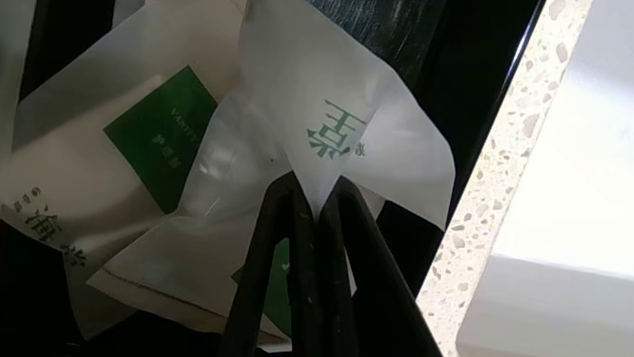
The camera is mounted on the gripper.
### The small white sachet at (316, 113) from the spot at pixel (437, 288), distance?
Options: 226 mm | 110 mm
110 mm

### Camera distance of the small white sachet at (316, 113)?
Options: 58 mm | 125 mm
125 mm

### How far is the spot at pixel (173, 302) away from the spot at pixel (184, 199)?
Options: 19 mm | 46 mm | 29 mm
29 mm

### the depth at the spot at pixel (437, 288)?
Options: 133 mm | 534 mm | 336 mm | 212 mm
212 mm

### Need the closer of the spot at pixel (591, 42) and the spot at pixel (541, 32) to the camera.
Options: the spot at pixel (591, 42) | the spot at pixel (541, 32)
the spot at pixel (541, 32)

